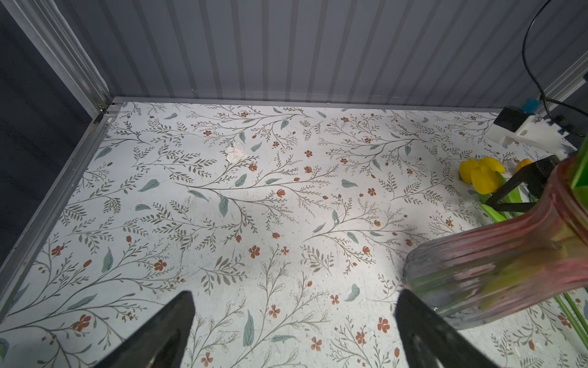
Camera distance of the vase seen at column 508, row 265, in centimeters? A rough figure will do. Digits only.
18
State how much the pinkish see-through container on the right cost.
Can't tell from the photo.
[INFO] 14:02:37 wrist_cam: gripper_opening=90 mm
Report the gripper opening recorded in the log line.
90 mm
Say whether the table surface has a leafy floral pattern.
Yes, it does.
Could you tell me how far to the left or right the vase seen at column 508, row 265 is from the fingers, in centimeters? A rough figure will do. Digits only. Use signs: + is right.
+19
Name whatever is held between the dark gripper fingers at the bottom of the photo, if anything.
Nothing; the fingers look empty.
